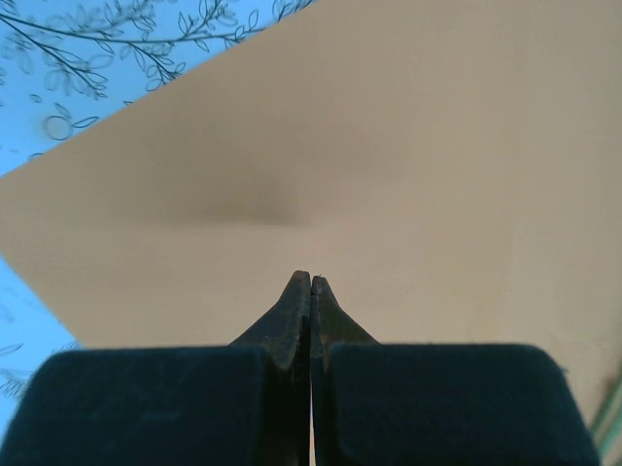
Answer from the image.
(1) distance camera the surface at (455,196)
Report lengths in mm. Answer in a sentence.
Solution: In this image, the depth of the surface at (455,196) is roughly 187 millimetres.
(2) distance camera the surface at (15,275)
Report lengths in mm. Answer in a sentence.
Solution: In this image, the depth of the surface at (15,275) is roughly 150 millimetres.
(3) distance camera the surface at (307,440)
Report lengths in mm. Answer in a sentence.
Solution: In this image, the depth of the surface at (307,440) is roughly 85 millimetres.
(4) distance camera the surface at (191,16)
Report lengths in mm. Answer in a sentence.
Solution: In this image, the depth of the surface at (191,16) is roughly 142 millimetres.
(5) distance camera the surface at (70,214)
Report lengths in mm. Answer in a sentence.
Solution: In this image, the depth of the surface at (70,214) is roughly 149 millimetres.
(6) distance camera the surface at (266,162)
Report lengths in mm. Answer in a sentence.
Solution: In this image, the depth of the surface at (266,162) is roughly 162 millimetres.
